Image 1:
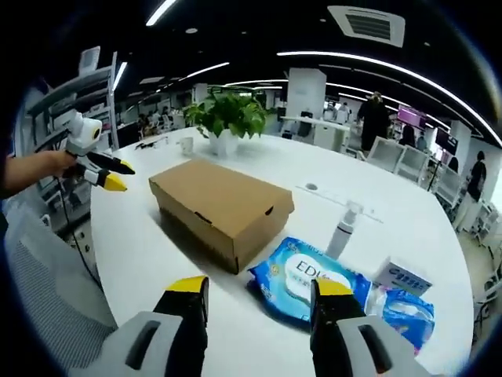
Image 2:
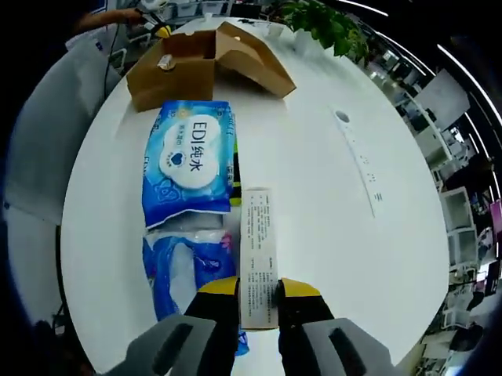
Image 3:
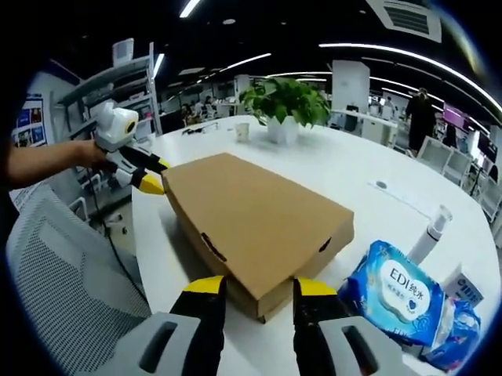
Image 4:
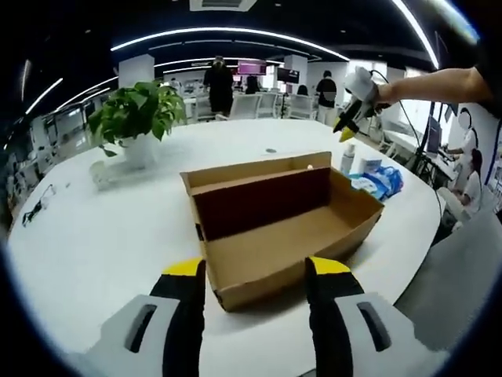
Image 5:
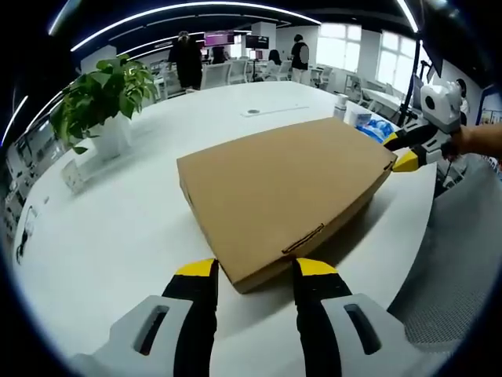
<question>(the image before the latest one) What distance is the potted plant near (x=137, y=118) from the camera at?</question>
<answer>about 34.7 cm</answer>
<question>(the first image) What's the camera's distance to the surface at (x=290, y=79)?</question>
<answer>about 453.1 cm</answer>
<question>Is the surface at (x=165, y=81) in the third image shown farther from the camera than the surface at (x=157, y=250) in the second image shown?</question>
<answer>yep</answer>
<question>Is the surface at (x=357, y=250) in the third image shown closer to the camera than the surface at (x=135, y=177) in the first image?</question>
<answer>yep</answer>
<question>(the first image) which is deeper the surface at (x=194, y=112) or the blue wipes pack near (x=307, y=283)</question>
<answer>the surface at (x=194, y=112)</answer>
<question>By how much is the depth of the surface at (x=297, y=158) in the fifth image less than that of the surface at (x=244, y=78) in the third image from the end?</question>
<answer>477.7 cm</answer>
